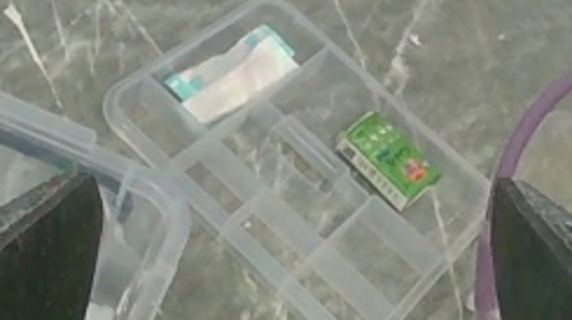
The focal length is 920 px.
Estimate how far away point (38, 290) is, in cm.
12.7
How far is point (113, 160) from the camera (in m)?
0.377
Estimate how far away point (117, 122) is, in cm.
53.1
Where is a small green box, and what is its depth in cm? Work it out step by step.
Location: (374, 148)
Opposite edges: (352, 123), (421, 193)
Apparent size = √((421 - 352)² + (193 - 123)²) = 98 px
True size ≈ 6.2 cm
Depth = focal length × true size / apparent size = 920 × 6.2 / 98 = 58.2 cm
